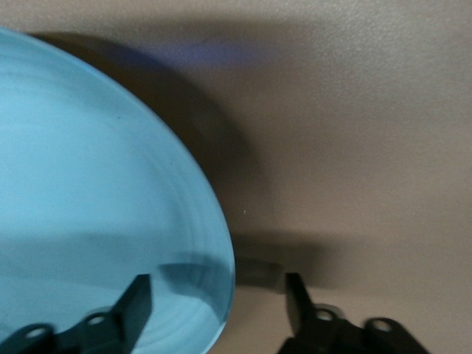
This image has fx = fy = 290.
Shift the hand to face the blue plate @ (107,202): how much over and up or down, in cm? Roughly is fine. left 5 and up 5
